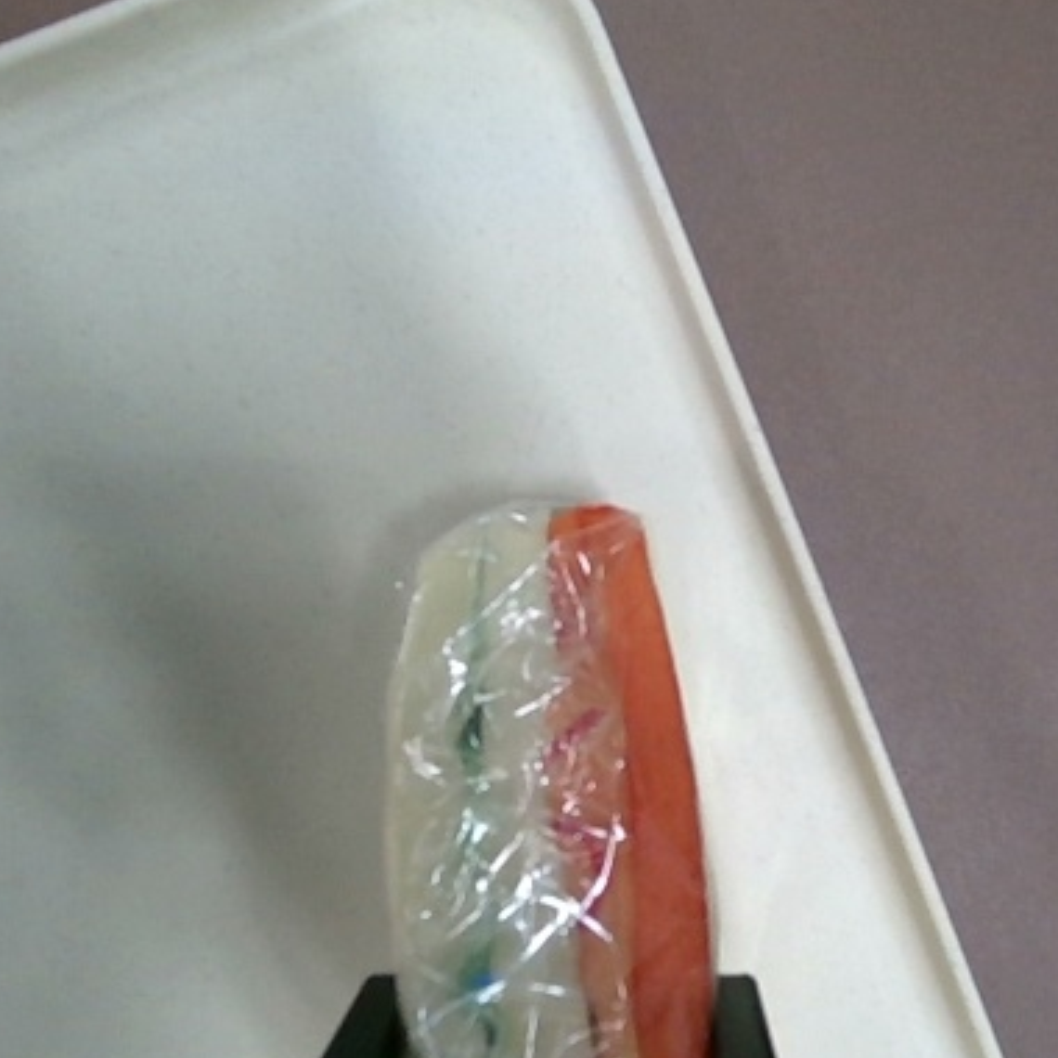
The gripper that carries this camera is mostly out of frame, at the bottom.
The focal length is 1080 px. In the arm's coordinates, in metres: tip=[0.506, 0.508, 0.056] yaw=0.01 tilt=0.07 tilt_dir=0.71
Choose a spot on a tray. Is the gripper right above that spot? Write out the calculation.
Tray: at (151, 318)
Spot straight below the gripper: (568, 1021)
Offset right in the image ≈ -0.076 m
Offset up in the image ≈ 0.115 m
Image right, in the arm's axes = (cos(yaw), sin(yaw)) = (cos(0.01), sin(0.01)) = (1.000, 0.010)
Image up, in the arm's axes = (-sin(yaw), cos(yaw)) = (-0.010, 1.000)
Move = offset right × image right + offset up × image up = -0.076 × (1.000, 0.010) + 0.115 × (-0.010, 1.000) = (-0.077, 0.114) m
New position = tip + move = (0.506, 0.508) + (-0.077, 0.114) = (0.429, 0.622) m
Length of the move = √((-0.077)² + 0.114²) = 0.138 m
Lined up (within 0.02 m)? 0.138 ≥ 0.02, so no
